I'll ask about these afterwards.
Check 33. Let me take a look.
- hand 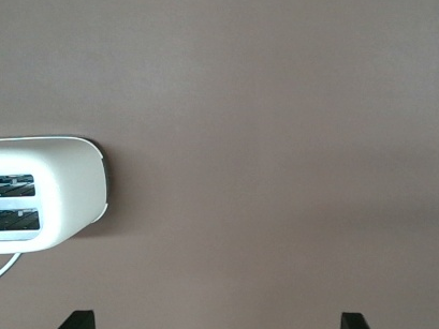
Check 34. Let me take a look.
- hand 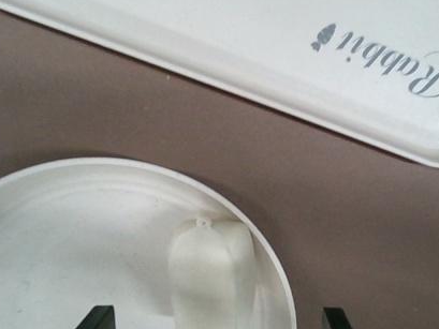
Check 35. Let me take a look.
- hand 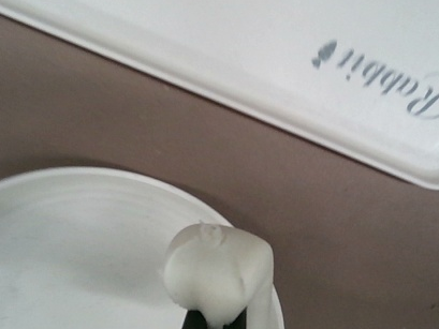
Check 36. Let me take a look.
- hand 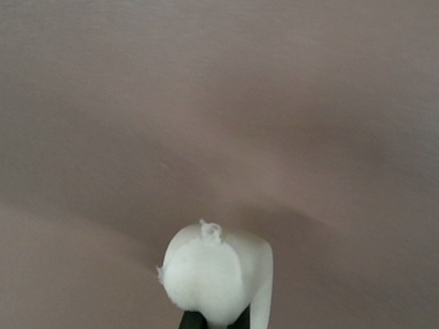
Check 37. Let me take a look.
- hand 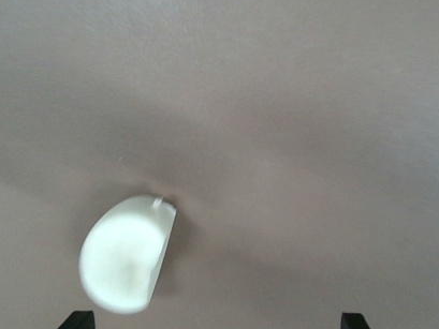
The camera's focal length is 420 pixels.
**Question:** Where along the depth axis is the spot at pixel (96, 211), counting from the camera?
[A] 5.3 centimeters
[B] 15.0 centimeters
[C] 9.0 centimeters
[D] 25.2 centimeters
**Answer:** D

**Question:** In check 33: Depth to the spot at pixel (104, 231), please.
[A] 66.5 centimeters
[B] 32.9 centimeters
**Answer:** A

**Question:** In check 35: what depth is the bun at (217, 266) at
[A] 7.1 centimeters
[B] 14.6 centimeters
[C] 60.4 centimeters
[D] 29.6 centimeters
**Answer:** B

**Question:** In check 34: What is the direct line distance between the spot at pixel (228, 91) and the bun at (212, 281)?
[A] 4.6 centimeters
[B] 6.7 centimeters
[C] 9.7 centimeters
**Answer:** C

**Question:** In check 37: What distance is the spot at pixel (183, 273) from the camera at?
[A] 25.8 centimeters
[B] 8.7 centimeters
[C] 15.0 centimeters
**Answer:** A

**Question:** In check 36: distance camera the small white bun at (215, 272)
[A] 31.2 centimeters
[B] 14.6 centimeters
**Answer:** B

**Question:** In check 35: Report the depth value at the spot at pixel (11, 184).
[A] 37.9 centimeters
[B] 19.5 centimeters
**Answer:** B

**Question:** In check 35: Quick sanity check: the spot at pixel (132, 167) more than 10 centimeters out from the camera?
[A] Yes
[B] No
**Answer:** A

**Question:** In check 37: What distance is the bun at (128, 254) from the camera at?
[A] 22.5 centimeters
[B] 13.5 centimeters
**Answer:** A

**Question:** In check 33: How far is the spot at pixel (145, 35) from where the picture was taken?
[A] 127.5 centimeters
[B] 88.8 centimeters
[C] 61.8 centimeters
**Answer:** C

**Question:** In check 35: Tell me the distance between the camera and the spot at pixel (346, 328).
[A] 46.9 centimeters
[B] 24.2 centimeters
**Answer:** B

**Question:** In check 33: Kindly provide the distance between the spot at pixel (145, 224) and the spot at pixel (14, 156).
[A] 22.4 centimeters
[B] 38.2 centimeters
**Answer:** A

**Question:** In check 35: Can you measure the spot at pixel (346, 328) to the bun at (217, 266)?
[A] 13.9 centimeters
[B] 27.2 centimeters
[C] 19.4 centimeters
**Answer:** A

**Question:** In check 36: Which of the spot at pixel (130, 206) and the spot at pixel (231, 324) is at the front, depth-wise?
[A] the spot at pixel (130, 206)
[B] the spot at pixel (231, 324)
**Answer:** B

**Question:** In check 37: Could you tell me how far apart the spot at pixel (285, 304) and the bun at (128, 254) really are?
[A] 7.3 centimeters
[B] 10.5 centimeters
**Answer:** B

